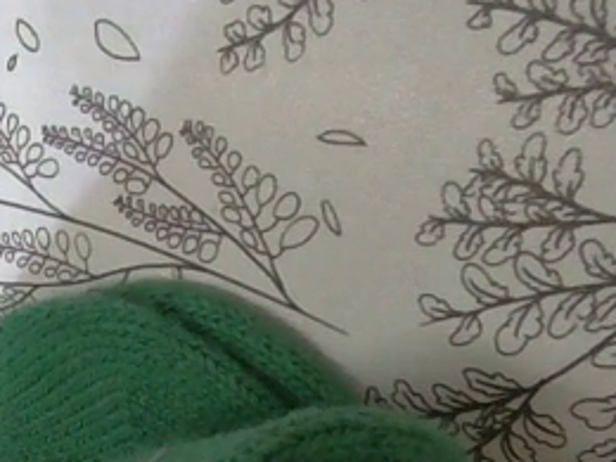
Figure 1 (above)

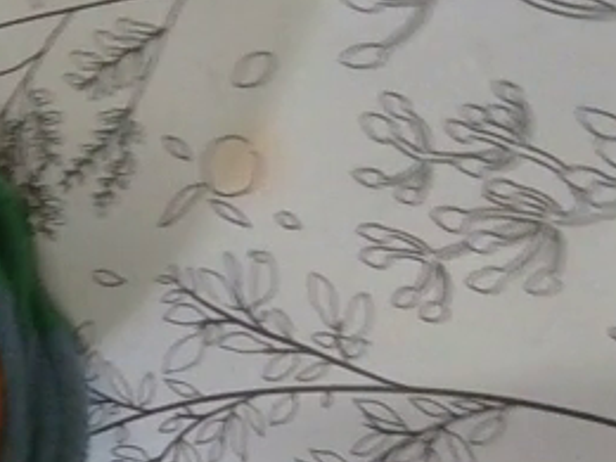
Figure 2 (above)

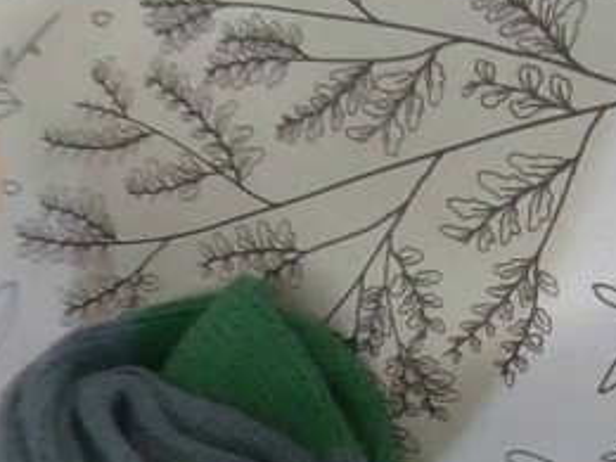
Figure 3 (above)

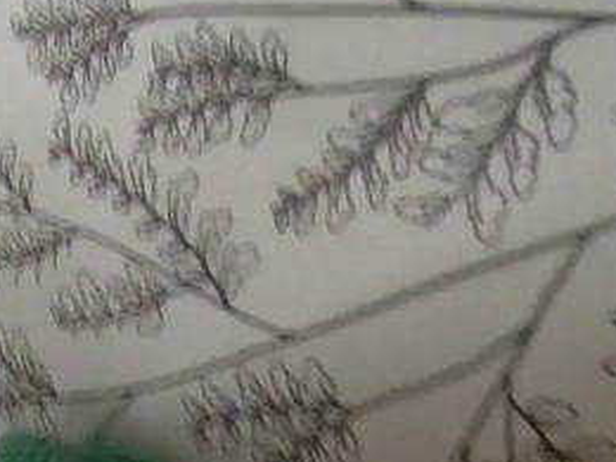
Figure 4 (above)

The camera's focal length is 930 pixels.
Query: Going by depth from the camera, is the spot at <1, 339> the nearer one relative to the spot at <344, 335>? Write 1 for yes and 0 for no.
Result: 0
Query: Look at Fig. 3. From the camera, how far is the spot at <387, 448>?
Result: Approximately 132 millimeters.
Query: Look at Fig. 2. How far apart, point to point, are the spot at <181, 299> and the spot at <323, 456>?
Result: Approximately 32 millimeters.
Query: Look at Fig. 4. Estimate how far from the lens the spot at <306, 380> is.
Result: Approximately 85 millimeters.
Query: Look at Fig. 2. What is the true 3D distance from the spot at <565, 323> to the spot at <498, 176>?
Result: Approximately 20 millimeters.
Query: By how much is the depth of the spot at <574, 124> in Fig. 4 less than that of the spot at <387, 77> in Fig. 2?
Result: 58 millimeters.
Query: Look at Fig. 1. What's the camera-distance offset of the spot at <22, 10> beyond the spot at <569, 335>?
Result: Approximately 21 millimeters.
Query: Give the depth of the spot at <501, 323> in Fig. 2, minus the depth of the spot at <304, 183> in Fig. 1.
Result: 25 millimeters.
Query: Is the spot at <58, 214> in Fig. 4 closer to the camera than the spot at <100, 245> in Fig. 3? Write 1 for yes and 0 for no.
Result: 1
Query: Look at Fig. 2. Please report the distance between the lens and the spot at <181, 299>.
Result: Approximately 141 millimeters.
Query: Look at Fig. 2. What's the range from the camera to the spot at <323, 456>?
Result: Approximately 134 millimeters.
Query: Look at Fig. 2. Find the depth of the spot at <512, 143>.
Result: Approximately 122 millimeters.
